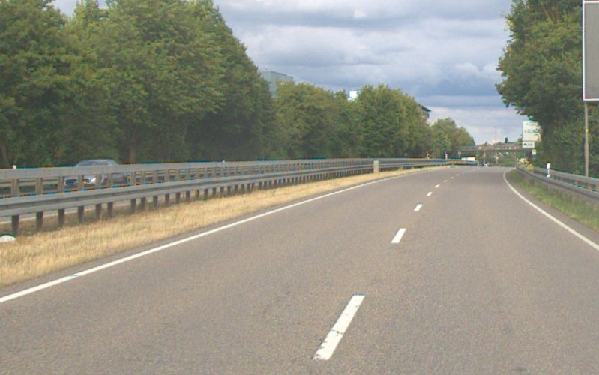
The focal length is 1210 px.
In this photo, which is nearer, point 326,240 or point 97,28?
point 326,240

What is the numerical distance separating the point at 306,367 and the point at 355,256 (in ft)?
30.2

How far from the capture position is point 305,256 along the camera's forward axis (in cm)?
1798

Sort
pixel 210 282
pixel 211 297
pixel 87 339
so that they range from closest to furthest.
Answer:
pixel 87 339
pixel 211 297
pixel 210 282

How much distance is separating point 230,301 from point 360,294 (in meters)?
1.47

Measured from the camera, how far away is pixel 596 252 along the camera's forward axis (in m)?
18.8

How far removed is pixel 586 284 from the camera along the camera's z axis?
1417cm

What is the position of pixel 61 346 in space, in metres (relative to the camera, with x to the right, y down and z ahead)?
(-1.81, 1.17, 9.72)

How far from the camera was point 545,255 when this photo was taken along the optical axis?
1833cm

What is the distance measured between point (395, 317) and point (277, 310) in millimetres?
1222

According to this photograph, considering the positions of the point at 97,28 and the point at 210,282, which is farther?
the point at 97,28

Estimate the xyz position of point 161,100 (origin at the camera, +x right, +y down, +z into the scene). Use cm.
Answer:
(-823, -500, 7514)

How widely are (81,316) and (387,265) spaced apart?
233 inches

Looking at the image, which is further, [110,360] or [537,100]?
[537,100]

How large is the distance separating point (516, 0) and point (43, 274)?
53.9m

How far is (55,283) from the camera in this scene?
14264 mm

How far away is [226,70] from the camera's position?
79.9m

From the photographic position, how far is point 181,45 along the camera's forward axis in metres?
76.2

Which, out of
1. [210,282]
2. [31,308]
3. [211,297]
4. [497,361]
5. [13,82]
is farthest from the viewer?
[13,82]

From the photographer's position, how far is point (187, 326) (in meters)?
10.7

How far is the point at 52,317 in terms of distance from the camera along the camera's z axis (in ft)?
37.3

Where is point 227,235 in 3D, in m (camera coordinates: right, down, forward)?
(-1.27, 0.83, 22.11)

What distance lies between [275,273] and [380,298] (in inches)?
115
